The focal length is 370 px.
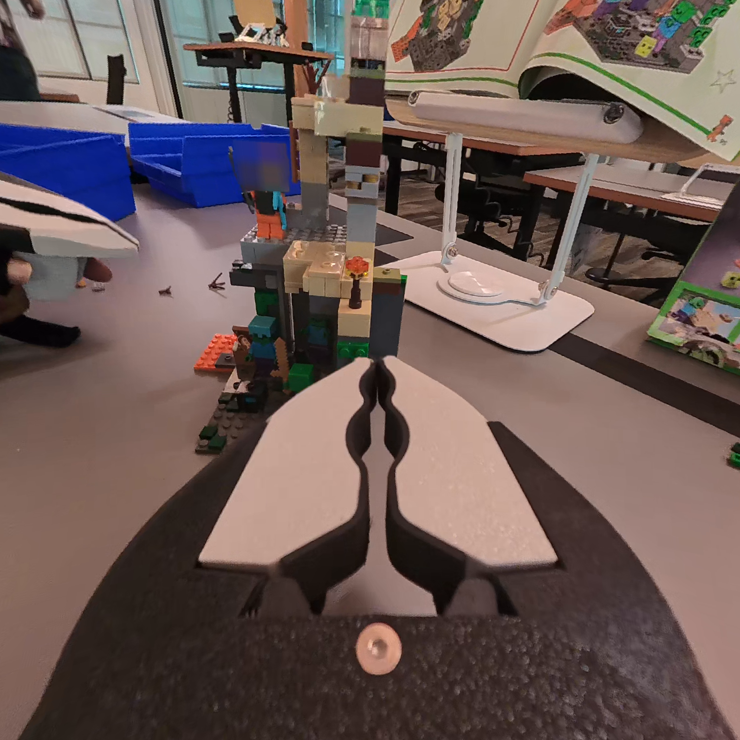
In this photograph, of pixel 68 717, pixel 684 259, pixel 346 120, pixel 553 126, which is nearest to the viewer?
pixel 68 717

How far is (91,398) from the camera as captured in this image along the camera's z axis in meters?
0.25

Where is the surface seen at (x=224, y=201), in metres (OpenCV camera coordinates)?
(-0.255, -0.295, 0.680)

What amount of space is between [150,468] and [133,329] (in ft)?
0.55

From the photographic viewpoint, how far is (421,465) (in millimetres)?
82

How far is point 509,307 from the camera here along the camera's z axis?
39.5 centimetres

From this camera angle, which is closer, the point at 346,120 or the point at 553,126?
the point at 346,120

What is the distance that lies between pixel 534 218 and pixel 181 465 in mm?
2079

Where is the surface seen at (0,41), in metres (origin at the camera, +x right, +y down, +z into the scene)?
(-1.619, -1.437, 1.752)

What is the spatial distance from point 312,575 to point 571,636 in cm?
4.2

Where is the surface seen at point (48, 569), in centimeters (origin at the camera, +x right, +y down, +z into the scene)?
(-13.9, 8.7, 16.2)

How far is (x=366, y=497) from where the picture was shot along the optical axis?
74mm

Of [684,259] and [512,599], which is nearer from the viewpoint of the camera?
[512,599]

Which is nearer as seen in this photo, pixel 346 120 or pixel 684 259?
pixel 346 120

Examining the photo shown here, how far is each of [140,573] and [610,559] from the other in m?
0.08

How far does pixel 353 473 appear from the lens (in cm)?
8.0

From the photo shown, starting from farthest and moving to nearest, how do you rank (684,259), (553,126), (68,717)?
(684,259), (553,126), (68,717)

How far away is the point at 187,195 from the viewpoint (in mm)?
652

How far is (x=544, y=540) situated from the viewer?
0.07 m

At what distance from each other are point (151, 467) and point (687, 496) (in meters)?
0.31

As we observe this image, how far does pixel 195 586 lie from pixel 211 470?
26mm

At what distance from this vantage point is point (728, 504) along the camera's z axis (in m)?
0.20

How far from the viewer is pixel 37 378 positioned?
0.27 m
